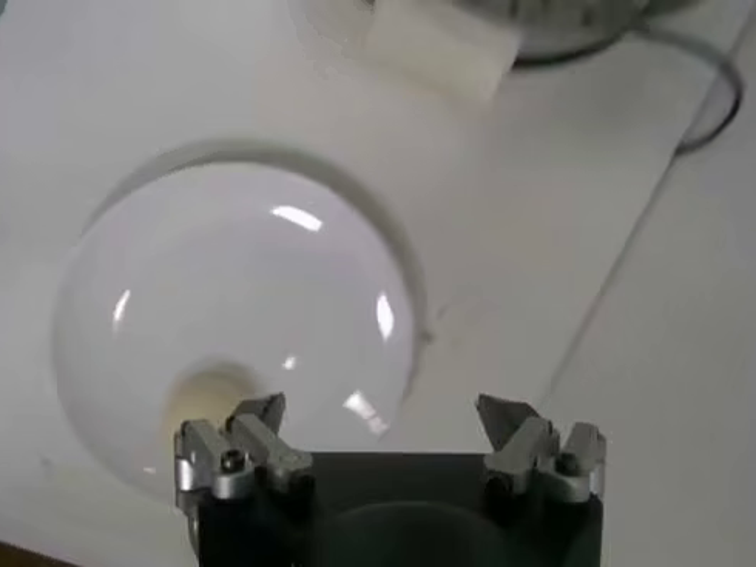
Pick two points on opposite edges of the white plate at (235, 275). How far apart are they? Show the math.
Actual size ≈ 30.9 cm
Edge pixels: (56, 368), (400, 273)
Apparent size = sqrt((400 - 56)^2 + (368 - 273)^2) = 357 px
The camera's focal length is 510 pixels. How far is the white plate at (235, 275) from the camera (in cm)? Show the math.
Distance = focal length * actual size / apparent size = 510 * 30.9 / 357 = 44.1 cm
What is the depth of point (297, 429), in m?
0.477
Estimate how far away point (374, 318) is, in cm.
47.0
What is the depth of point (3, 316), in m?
0.416
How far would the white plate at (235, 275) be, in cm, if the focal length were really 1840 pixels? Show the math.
Distance = focal length * actual size / apparent size = 1840 * 30.9 / 357 = 159.3 cm
